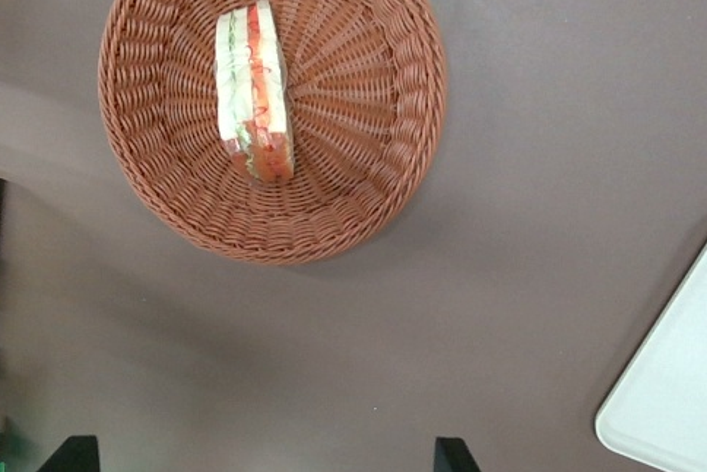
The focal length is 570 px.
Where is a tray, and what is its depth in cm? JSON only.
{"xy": [706, 389], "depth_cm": 54.7}
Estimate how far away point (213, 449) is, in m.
0.664
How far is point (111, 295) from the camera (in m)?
0.618
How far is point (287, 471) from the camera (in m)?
0.657
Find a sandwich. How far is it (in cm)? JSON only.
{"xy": [253, 88], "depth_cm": 42.1}
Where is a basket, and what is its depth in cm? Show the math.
Location: (383, 167)
Edge pixels: (98, 84), (446, 84)
Apparent size = 446 - 98 = 348 px
Physical size: about 29.3 cm
Depth = focal length * physical size / apparent size = 570 * 29.3 / 348 = 48.0 cm
